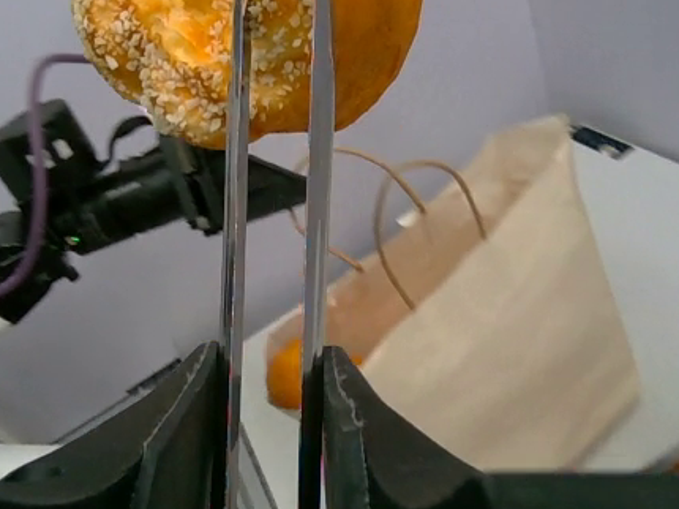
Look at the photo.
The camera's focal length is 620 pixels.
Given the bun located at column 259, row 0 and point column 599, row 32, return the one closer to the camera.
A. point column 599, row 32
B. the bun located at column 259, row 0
B

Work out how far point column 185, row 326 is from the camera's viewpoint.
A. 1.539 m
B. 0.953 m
B

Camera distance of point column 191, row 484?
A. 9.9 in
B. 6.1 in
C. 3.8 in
C

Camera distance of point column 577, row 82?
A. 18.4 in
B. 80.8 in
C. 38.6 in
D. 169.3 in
C

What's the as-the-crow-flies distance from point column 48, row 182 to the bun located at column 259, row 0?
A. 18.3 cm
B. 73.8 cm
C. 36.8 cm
C

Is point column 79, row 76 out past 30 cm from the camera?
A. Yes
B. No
A

